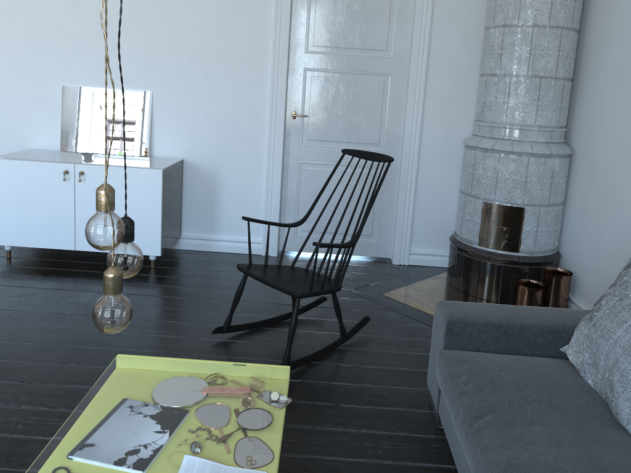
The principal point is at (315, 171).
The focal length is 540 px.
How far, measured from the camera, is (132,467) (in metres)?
8.65

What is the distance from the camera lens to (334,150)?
4.26m

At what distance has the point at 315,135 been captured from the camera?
167 inches

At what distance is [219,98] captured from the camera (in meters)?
4.17

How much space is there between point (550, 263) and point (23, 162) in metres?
3.63

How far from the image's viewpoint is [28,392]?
7.57 feet

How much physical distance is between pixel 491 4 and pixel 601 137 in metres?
1.12

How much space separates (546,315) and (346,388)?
0.94m

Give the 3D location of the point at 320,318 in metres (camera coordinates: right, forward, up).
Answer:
(0.03, 3.22, -0.87)

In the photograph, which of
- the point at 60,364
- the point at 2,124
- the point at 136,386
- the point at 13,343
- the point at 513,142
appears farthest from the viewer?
the point at 136,386

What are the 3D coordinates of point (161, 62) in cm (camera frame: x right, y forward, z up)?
(-118, 413, 83)

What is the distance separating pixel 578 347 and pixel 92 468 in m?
8.57

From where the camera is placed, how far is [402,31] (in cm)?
411

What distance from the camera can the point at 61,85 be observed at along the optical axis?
4.18 meters

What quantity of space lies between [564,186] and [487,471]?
8.38 ft

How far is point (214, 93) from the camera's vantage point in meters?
4.16

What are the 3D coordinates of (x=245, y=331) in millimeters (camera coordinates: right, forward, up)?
(-387, 3000, -880)

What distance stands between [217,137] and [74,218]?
1.17 m

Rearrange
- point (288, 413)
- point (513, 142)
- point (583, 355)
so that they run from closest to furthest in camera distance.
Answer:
point (583, 355) → point (288, 413) → point (513, 142)

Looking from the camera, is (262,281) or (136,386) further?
(136,386)

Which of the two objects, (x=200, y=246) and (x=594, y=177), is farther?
(x=200, y=246)

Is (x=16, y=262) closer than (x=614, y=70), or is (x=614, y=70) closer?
(x=614, y=70)

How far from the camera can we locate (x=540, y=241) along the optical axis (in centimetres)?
359
